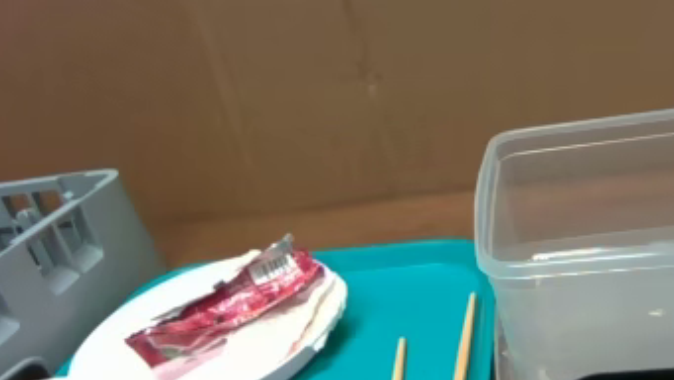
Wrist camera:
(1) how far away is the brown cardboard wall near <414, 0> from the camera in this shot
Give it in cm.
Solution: 56.1 cm.
